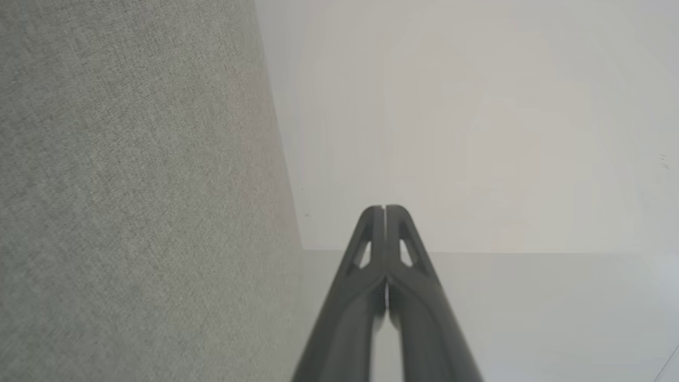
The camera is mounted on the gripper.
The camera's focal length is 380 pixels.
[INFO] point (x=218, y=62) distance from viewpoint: 10.8 inches
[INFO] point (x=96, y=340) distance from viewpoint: 7.3 inches
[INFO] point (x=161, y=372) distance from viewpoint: 9.2 inches
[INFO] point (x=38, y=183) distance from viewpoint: 6.0 inches
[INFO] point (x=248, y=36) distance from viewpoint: 13.2 inches
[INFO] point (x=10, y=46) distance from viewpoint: 5.3 inches
